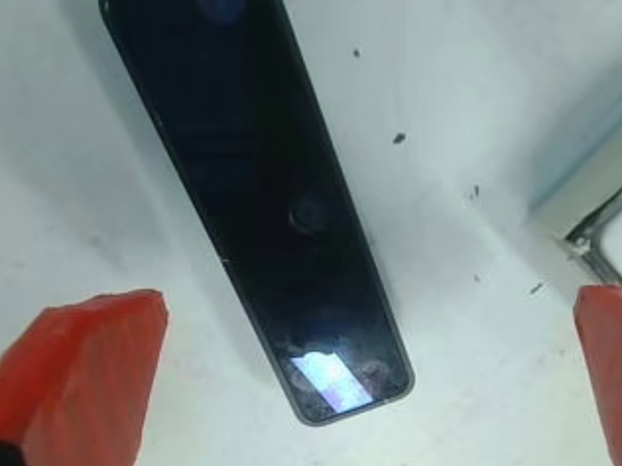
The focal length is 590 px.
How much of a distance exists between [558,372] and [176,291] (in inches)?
3.67

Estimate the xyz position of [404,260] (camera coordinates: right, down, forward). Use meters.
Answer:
(0.021, 0.006, 0.129)

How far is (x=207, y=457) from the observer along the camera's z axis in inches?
5.59

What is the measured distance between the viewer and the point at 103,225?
126 mm

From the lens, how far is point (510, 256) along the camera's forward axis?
0.130 meters

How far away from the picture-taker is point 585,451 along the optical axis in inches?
5.70

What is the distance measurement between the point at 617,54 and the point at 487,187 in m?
0.035

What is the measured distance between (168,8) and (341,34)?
32 millimetres

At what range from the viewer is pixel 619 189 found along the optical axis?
10.6 cm

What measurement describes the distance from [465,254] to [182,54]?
0.068 meters

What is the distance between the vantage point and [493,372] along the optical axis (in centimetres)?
13.8

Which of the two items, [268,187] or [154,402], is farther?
[154,402]

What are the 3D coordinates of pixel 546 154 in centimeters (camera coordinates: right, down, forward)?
(4.9, -1.6, 12.4)

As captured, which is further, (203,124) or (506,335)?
(506,335)

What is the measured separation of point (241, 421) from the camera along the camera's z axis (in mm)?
139

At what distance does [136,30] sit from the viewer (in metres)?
0.104

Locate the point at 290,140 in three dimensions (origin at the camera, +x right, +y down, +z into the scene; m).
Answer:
(-0.003, -0.015, 0.108)

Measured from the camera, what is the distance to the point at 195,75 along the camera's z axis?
10.5cm

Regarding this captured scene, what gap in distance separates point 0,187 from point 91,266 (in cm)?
2.1
